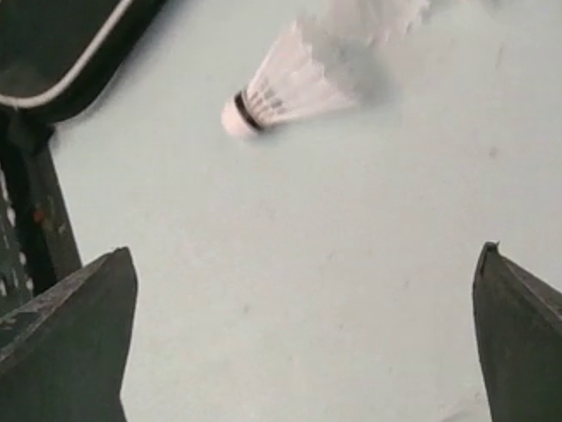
Compute the depth of the point at (x=372, y=383) in camera coordinates.
It's 15.3 in away.
distance from camera to the point at (x=415, y=306)?
Close to 15.4 in.
How much distance separates the camera from the point at (x=516, y=355)?
The depth is 4.7 in.
So how far away from us is the point at (x=122, y=102) in this picture?
Depth: 18.8 in.
